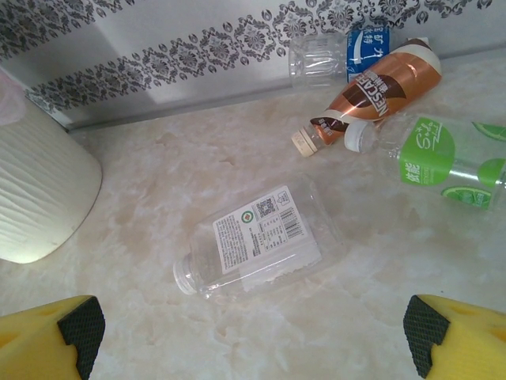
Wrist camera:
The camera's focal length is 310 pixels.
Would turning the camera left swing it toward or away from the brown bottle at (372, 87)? away from
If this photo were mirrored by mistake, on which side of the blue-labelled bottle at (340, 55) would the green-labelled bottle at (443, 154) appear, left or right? left
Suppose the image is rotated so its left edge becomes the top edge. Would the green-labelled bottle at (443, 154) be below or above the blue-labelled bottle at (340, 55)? below
